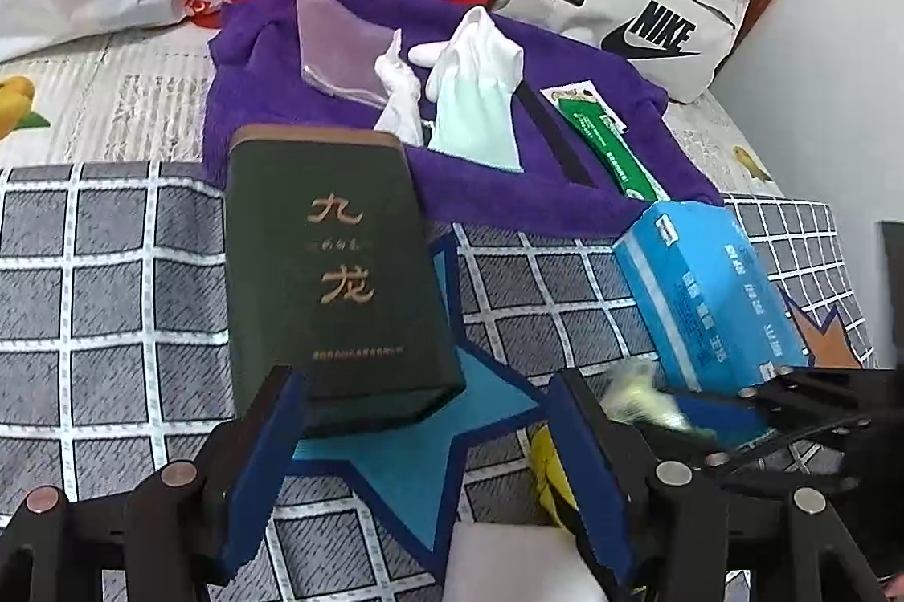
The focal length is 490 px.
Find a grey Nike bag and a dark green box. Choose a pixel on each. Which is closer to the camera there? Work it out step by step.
Grey Nike bag: pixel (635, 7), depth ≈ 40.9 cm
Dark green box: pixel (329, 272), depth ≈ 17.1 cm
Depths: 17.1 < 40.9
Closer: dark green box
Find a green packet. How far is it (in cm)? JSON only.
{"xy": [611, 152], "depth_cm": 37.1}
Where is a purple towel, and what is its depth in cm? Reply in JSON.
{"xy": [273, 79], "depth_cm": 26.1}
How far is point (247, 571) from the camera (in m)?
0.15
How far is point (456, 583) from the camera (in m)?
0.16
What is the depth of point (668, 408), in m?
0.21
